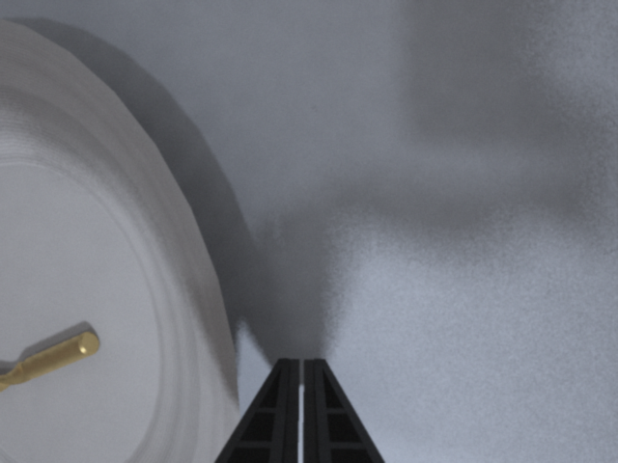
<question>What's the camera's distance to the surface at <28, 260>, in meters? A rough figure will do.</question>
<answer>approximately 0.17 meters</answer>
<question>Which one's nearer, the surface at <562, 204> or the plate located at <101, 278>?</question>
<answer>the surface at <562, 204></answer>
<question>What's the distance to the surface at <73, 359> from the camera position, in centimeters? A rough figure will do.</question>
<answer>approximately 16 centimeters</answer>
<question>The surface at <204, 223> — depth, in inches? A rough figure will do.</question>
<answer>approximately 6 inches</answer>
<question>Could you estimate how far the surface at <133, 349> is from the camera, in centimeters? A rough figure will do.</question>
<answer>approximately 16 centimeters</answer>
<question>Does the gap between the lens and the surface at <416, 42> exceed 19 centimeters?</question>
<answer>no</answer>
